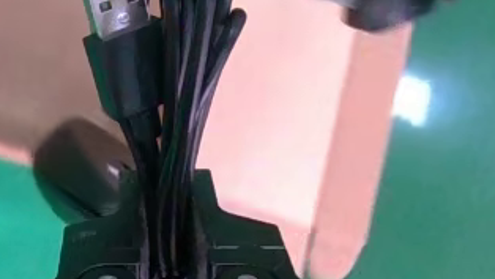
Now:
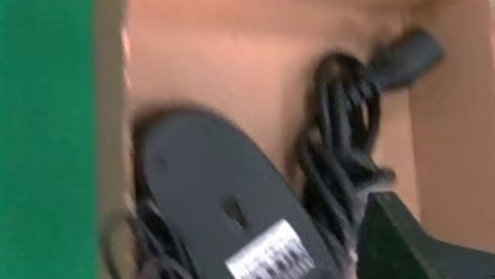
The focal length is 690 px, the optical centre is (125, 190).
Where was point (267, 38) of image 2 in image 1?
out of view
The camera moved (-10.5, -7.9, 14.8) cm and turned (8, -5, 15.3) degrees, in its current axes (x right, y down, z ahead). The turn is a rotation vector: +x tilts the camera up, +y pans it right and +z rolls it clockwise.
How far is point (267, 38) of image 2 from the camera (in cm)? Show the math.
Same point in image 1: out of view, so can't triangulate
Depth by eye ~ 33.0 cm
